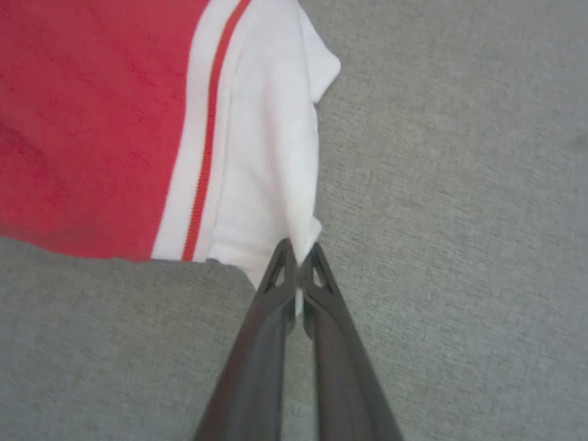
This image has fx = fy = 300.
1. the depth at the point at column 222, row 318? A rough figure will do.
13 cm
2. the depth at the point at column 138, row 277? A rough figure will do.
13 cm
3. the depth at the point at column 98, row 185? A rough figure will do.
13 cm
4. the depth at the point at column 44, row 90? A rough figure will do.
13 cm
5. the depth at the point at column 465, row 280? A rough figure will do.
15 cm
